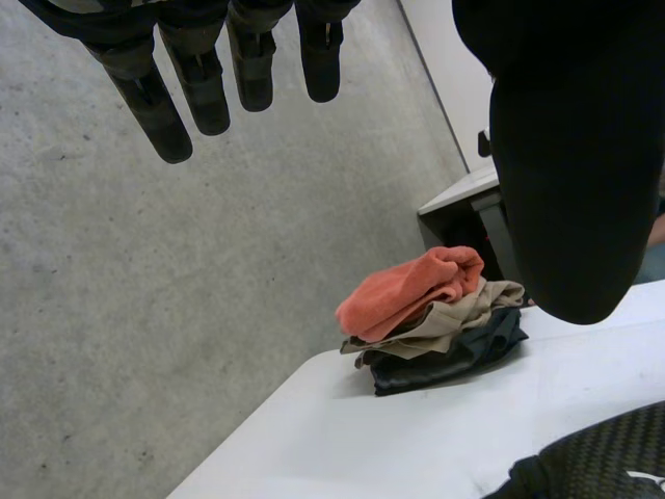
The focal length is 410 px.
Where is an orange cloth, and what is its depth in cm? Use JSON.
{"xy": [396, 293], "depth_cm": 58.6}
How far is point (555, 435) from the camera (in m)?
0.404
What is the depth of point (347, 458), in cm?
51.9
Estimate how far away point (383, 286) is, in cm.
62.5
